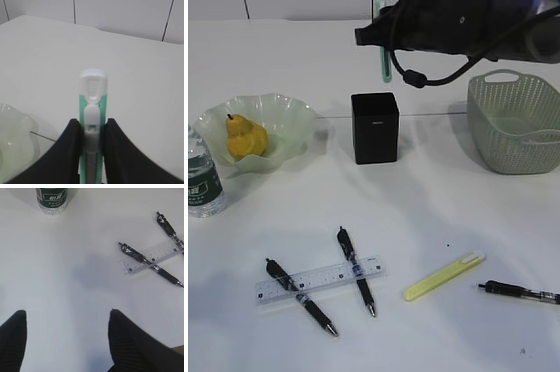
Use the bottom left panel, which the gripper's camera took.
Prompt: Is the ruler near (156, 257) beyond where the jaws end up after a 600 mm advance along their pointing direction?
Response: No.

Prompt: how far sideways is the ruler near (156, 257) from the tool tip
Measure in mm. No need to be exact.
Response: 179 mm right.

